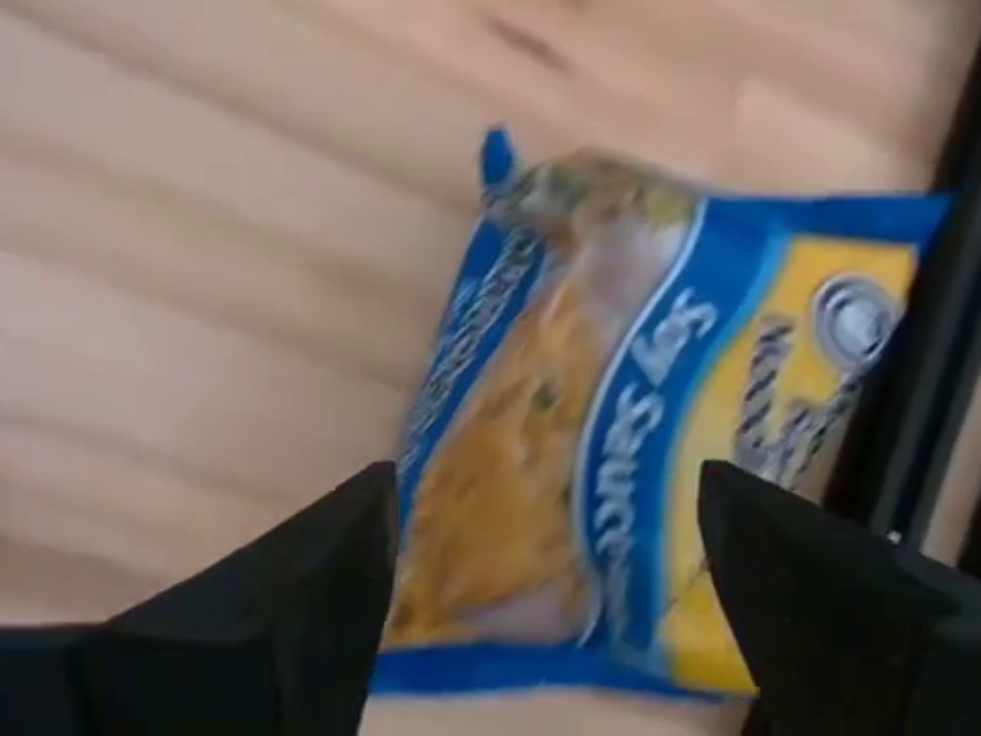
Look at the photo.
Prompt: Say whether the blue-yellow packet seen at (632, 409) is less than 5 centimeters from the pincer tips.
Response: yes

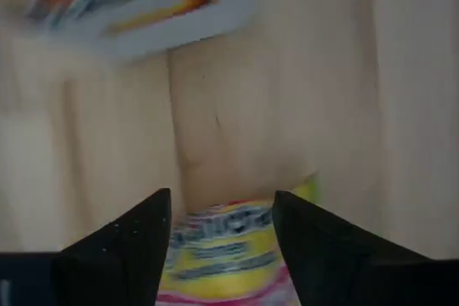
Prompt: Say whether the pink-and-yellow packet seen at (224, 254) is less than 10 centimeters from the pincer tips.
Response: yes

